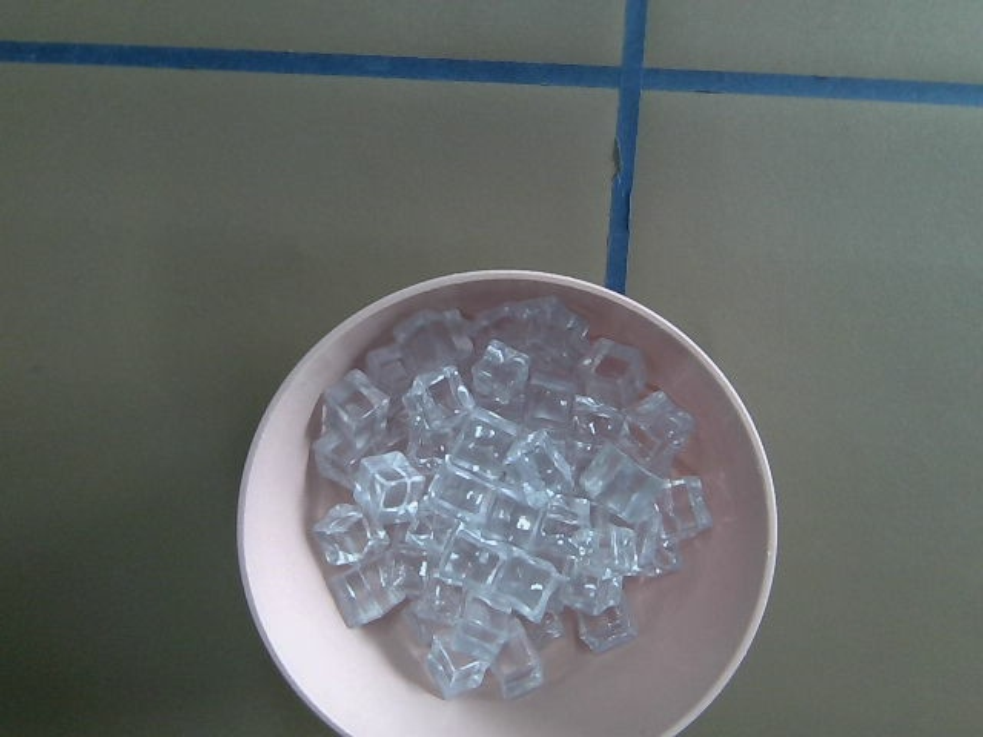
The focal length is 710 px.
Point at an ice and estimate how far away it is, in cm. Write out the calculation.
Position in the image: (346, 536)
Edges: (335, 506), (362, 559)
Size in pixels = √((362 − 335)² + (559 − 506)²) = 59 px
Physical size ≈ 2.7 cm
Depth = focal length × physical size ÷ size in pixels = 710 × 2.7 ÷ 59 = 32.5 cm
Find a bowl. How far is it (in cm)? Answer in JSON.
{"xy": [360, 676], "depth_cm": 30.0}
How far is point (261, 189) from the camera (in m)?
0.350
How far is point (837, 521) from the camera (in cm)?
35.9
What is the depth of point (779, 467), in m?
0.357
